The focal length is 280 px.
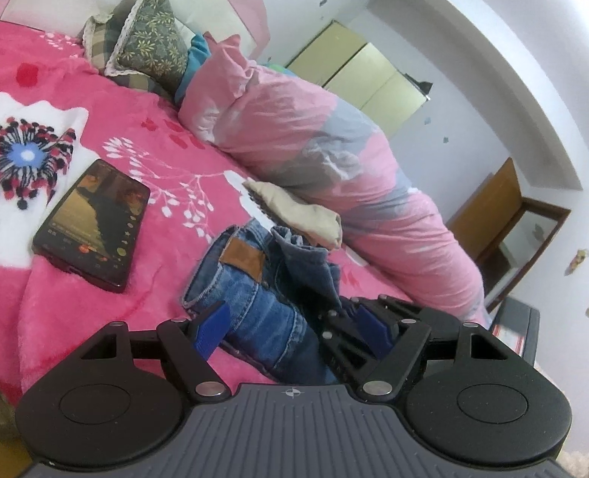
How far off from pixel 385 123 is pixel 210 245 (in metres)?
2.19

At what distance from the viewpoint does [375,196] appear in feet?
2.37

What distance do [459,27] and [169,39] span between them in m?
2.70

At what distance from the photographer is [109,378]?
0.184 ft

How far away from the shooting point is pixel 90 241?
0.515 ft

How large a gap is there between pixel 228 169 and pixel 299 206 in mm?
172

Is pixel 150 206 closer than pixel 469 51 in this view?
Yes

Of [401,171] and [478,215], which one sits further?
[478,215]

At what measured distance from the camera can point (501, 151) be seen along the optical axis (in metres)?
2.27

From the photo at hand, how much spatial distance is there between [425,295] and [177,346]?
0.95 meters

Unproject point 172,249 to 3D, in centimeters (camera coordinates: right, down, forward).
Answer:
(-10.9, 1.0, 23.7)

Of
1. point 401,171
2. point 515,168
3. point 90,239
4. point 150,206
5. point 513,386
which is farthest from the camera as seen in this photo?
point 515,168

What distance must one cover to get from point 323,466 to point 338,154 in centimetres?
66.3

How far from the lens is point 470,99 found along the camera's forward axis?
7.139ft

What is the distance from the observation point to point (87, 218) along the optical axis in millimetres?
169

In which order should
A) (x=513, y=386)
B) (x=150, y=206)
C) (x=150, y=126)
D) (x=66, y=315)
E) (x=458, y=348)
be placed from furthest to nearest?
(x=150, y=126), (x=150, y=206), (x=66, y=315), (x=458, y=348), (x=513, y=386)

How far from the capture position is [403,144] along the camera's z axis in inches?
95.31

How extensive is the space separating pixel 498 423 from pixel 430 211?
0.86 meters

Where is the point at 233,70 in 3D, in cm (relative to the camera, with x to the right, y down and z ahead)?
(-12.7, -35.1, 50.5)

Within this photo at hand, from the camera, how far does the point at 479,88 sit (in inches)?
83.00

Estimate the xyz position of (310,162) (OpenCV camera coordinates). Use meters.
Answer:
(0.038, -0.178, 0.645)

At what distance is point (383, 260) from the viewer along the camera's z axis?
0.84m

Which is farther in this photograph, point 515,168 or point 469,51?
point 515,168
